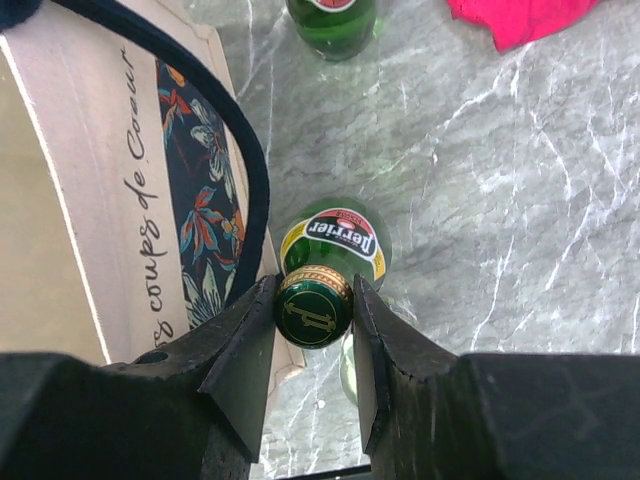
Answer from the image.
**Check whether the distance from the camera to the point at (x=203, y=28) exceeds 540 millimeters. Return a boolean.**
false

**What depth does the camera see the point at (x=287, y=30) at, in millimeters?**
360

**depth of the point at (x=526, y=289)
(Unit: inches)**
14.2

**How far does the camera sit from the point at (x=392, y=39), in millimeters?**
351

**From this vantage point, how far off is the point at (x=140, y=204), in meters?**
0.195

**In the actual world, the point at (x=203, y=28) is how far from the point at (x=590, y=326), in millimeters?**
450

